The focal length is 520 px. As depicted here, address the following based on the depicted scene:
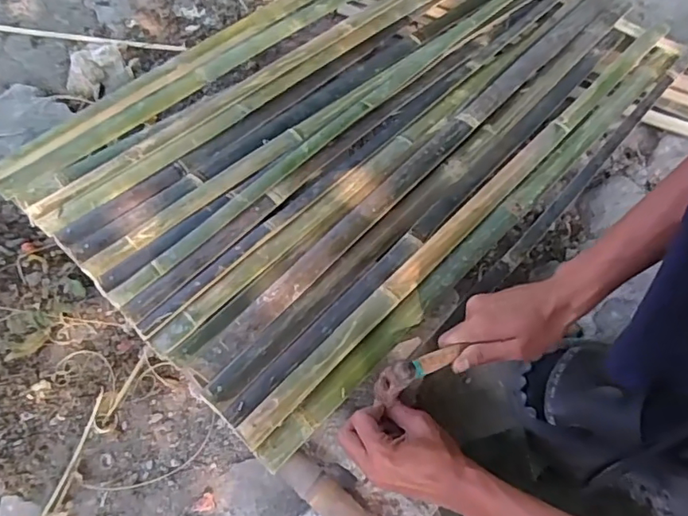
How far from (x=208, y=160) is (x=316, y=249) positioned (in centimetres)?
21.9

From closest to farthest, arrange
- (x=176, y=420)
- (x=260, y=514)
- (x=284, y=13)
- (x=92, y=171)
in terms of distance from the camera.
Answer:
(x=260, y=514), (x=176, y=420), (x=92, y=171), (x=284, y=13)

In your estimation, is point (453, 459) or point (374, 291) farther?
point (374, 291)

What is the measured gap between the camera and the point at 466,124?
30.26 inches

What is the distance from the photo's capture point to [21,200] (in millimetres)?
687

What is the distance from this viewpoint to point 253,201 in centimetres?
69.1

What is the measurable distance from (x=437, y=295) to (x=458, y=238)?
0.283ft

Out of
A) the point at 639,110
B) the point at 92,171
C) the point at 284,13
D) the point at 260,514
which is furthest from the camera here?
the point at 284,13

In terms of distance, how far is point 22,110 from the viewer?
0.850 m

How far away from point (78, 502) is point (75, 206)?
1.188 feet

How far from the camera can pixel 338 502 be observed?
1.720ft

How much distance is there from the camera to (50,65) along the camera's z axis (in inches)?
38.21

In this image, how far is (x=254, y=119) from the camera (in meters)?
0.779

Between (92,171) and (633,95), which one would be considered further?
(633,95)

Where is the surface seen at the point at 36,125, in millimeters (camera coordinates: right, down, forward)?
(-491, -211, 841)

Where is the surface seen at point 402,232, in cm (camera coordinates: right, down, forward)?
(7.5, -3.2, 67.7)

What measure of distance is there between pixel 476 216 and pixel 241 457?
0.423m

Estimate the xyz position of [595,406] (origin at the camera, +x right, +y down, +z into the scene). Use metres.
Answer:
(0.272, 0.162, 0.563)

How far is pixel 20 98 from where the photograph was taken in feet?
2.837

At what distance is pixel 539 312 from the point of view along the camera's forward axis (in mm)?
516

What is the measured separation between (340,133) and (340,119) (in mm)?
26

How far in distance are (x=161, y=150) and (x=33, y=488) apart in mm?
451
